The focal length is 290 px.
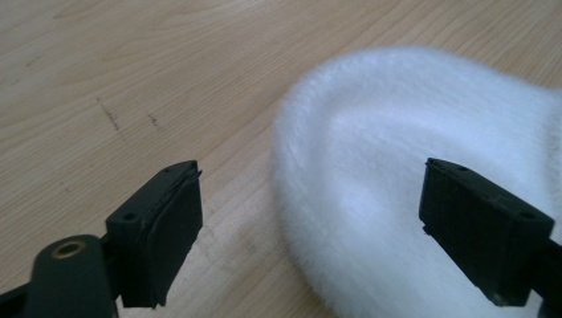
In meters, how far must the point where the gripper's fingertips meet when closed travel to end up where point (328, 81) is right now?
0.06

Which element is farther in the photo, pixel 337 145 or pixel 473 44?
pixel 473 44

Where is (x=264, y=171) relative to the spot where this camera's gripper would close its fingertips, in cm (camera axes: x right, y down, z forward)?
(-2.0, 0.0, 6.2)

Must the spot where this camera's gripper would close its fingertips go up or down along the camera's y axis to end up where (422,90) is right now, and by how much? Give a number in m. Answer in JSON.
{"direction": "up", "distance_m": 0.046}

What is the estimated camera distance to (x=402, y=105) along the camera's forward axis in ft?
0.54

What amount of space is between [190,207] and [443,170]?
0.08 meters

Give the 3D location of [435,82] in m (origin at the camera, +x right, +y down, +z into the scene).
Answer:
(0.087, -0.043, 0.161)

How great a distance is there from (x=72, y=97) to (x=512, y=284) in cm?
24.0

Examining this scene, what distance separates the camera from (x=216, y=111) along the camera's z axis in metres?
0.19

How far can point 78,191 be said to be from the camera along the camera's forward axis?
0.17m

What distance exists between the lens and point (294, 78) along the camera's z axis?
19.8cm

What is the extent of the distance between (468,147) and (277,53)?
5.38 inches

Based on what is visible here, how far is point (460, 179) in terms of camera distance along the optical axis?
0.08 meters

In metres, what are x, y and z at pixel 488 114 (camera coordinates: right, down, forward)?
(0.123, -0.027, 0.169)

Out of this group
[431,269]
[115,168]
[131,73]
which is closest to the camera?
[431,269]

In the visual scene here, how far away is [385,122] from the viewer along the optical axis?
16.5 centimetres

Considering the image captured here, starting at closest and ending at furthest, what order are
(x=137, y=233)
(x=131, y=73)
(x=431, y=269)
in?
(x=137, y=233) < (x=431, y=269) < (x=131, y=73)

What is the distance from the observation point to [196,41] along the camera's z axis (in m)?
0.21

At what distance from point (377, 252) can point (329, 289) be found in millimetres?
31

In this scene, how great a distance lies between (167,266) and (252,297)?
0.09 m

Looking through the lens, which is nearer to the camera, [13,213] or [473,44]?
[13,213]

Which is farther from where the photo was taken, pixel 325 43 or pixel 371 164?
pixel 325 43

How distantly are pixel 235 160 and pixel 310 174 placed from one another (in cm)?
5.0

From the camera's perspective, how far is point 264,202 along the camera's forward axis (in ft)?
0.56

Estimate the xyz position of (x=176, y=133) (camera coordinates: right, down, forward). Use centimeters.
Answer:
(-6.6, -1.7, 18.3)

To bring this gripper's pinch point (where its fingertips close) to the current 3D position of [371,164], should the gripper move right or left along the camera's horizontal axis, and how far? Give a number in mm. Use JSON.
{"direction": "right", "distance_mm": 41}

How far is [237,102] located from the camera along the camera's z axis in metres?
0.19
